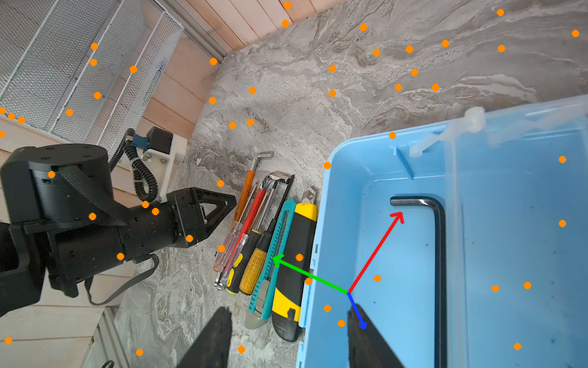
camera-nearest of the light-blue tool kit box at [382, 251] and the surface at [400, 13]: The light-blue tool kit box at [382, 251].
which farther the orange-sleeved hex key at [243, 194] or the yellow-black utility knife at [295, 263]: The orange-sleeved hex key.
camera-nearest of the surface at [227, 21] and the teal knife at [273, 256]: The teal knife at [273, 256].
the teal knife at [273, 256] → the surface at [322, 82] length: 25.8 cm.
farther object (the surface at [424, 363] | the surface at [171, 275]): The surface at [171, 275].
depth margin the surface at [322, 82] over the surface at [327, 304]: 17.8 cm.
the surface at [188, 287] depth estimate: 40.0 cm.
